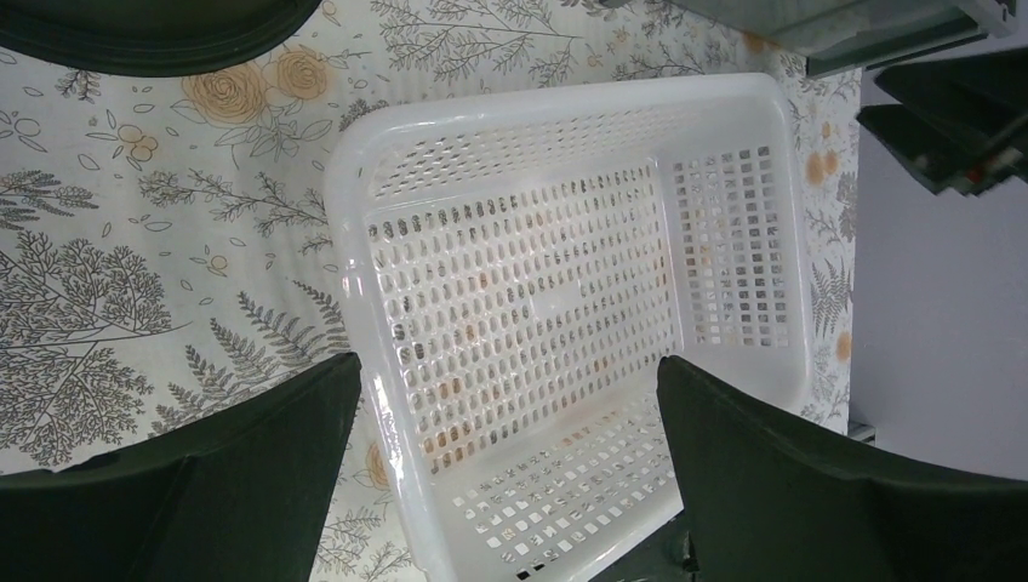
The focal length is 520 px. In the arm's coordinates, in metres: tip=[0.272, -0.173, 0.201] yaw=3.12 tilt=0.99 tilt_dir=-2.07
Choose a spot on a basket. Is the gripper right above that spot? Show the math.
Basket: pixel (565, 221)
Spot straight below the gripper: (388, 333)
Gap right in the image ≈ 0.181 m
Gap up in the image ≈ 0.069 m
Image right, in the arm's axes = (cos(yaw), sin(yaw)) = (cos(3.12), sin(3.12)) = (-1.000, 0.022)
Image up, in the arm's axes = (-sin(yaw), cos(yaw)) = (-0.022, -1.000)
Move = gap right × image right + gap up × image up = 0.181 × (-1.000, 0.022) + 0.069 × (-0.022, -1.000) = (-0.183, -0.065) m
New position = tip + move = (0.272, -0.173) + (-0.183, -0.065) = (0.089, -0.238) m
Length of the move = √((-0.183)² + (-0.065)²) = 0.194 m
Lined up (within 0.02 m)? 0.194 ≥ 0.02, so no
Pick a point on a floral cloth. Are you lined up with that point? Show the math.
Floral cloth: pixel (169, 284)
Spot straight below the gripper: (388, 333)
Gap right in the image ≈ -0.077 m
Gap up in the image ≈ 0.020 m
Image right, in the arm's axes = (cos(yaw), sin(yaw)) = (cos(3.12), sin(3.12)) = (-1.000, 0.022)
Image up, in the arm's axes = (-sin(yaw), cos(yaw)) = (-0.022, -1.000)
Move = gap right × image right + gap up × image up = -0.077 × (-1.000, 0.022) + 0.020 × (-0.022, -1.000) = (0.077, -0.022) m
New position = tip + move = (0.272, -0.173) + (0.077, -0.022) = (0.349, -0.195) m
Length of the move = √(0.077² + (-0.022)²) = 0.080 m
Lined up (within 0.02 m)? 0.080 ≥ 0.02, so no
